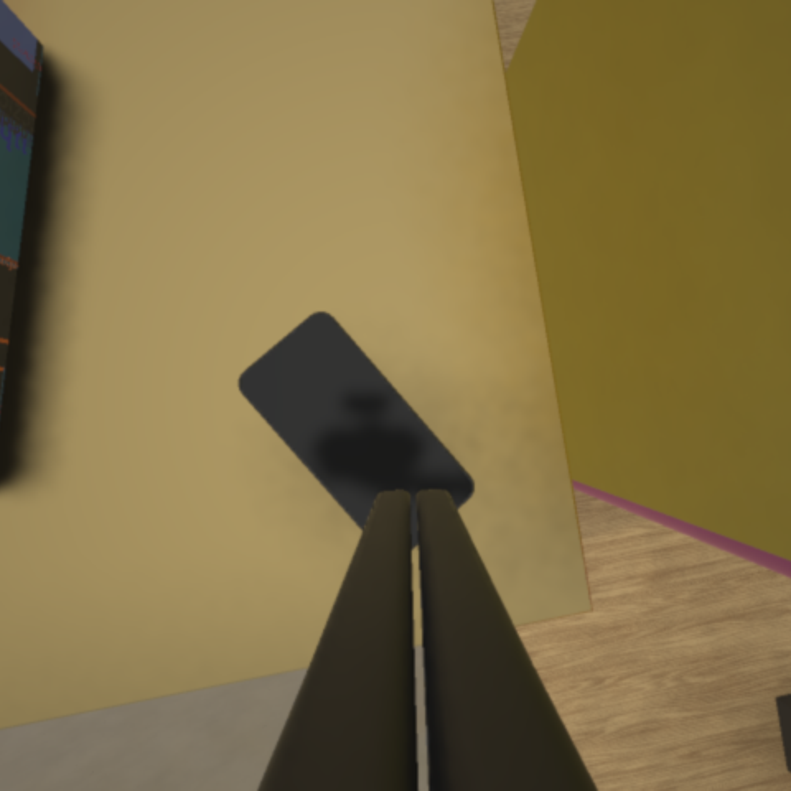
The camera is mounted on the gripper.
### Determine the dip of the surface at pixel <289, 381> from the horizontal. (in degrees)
0

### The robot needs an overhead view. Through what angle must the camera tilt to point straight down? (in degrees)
3

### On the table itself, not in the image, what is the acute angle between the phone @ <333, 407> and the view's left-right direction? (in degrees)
49

